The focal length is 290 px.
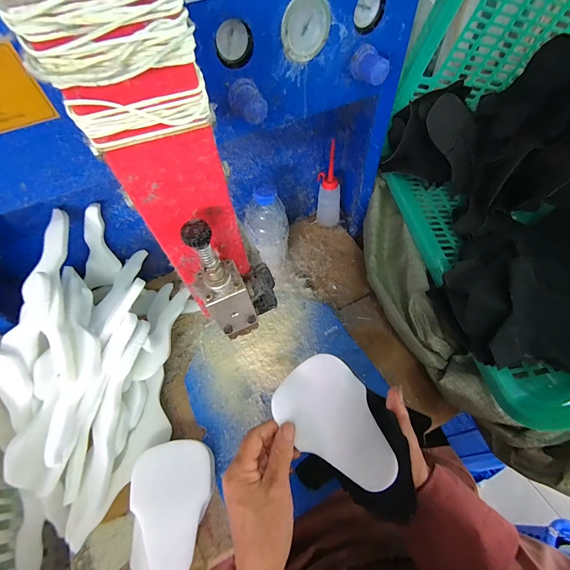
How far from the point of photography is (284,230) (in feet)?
1.83

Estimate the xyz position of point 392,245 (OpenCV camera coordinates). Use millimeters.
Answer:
(200, -72, 546)

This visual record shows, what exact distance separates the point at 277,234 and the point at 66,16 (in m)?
0.45

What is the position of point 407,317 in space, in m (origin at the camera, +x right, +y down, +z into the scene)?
(0.205, 0.054, 0.495)

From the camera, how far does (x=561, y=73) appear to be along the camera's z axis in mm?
450

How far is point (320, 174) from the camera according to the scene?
0.61 metres

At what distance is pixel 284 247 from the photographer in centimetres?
61.2

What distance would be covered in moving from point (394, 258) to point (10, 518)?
711 millimetres

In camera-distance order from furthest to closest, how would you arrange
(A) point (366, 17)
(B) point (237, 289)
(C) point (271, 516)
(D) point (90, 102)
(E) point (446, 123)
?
1. (E) point (446, 123)
2. (A) point (366, 17)
3. (C) point (271, 516)
4. (B) point (237, 289)
5. (D) point (90, 102)

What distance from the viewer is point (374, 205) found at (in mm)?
580

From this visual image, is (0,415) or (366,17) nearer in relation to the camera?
(366,17)

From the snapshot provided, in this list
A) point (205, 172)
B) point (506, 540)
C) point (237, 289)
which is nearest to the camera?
point (205, 172)

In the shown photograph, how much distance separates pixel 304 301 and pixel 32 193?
0.43 metres

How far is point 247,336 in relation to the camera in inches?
21.18

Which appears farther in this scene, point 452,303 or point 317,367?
point 452,303

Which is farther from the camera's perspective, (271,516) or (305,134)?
(305,134)

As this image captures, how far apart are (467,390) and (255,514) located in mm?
336

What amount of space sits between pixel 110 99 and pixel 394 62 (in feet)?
1.30

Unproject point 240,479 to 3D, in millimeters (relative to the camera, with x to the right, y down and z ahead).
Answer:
(-41, 182, 273)

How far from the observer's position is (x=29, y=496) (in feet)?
1.31

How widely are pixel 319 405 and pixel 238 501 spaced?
12.0 cm

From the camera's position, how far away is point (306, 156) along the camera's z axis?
579 millimetres

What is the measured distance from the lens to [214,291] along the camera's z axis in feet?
0.76
